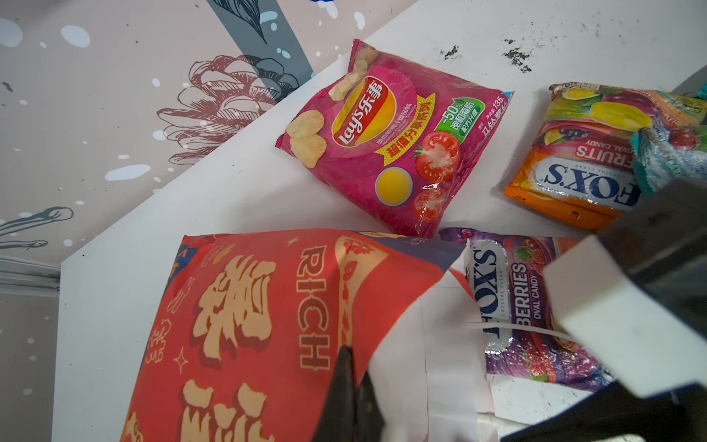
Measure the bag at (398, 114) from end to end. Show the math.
Physical size ≈ 18.5 cm
Endpoints: (348, 199), (427, 67)
Size in the image = √((427 - 348)² + (199 - 67)²) = 154 px
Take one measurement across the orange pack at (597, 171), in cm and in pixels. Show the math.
Physical size ≈ 14.7 cm
Endpoints: (574, 225), (633, 89)
Size in the image = √((633 - 574)² + (225 - 89)²) = 148 px
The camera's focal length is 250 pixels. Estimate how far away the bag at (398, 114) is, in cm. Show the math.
Depth = focal length × physical size / size in the image = 250 × 18.5 / 154 = 30.0 cm
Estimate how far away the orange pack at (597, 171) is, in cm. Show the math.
Depth = focal length × physical size / size in the image = 250 × 14.7 / 148 = 24.8 cm
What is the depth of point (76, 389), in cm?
36.4
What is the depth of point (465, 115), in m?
0.266
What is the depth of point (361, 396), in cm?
7.0
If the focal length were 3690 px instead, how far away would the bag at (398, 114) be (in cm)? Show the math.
Depth = focal length × physical size / size in the image = 3690 × 18.5 / 154 = 443.3 cm
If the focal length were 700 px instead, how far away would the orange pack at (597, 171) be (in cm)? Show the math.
Depth = focal length × physical size / size in the image = 700 × 14.7 / 148 = 69.5 cm
